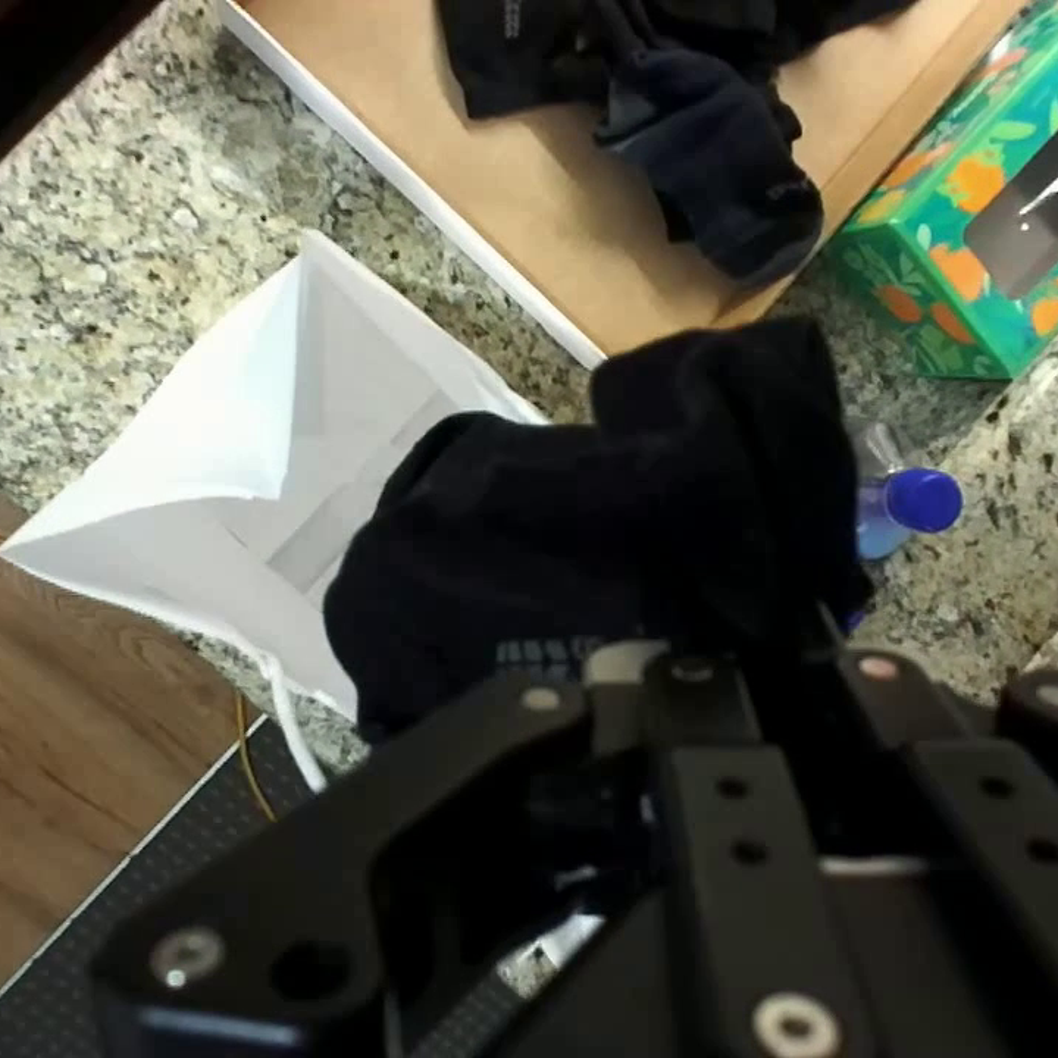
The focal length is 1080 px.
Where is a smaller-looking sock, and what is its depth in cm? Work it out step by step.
Pixel: (689, 127)
Opposite edges: (660, 199), (774, 111)
Apparent span = √((774 − 660)² + (199 − 111)²) = 144 px
Real span ≈ 7.6 cm
Depth = focal length × real span ÷ apparent span = 1080 × 7.6 ÷ 144 = 57.0 cm
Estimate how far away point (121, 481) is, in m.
0.329
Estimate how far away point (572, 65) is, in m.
0.595
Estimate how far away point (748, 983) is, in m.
0.073
